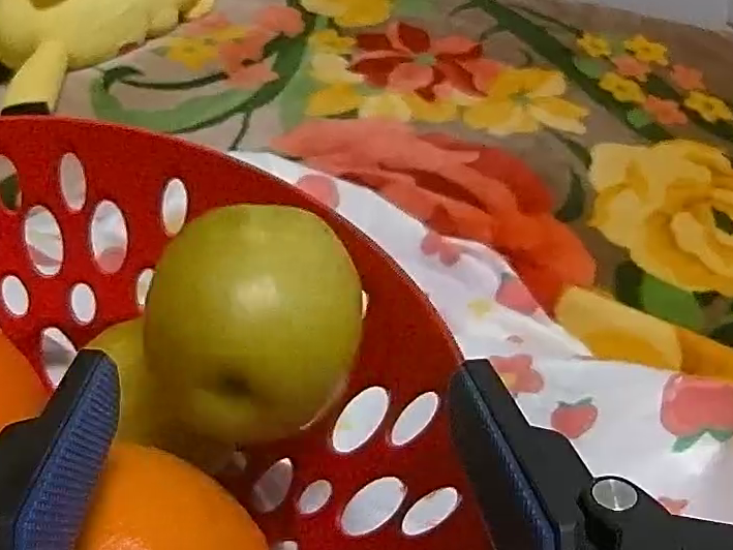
the green fruit est. width: 52 millimeters
distance the flowered white cloth near (630, 400) to the green fruit near (252, 321): 360 millimeters
more distant: the green fruit or the flowered white cloth: The flowered white cloth
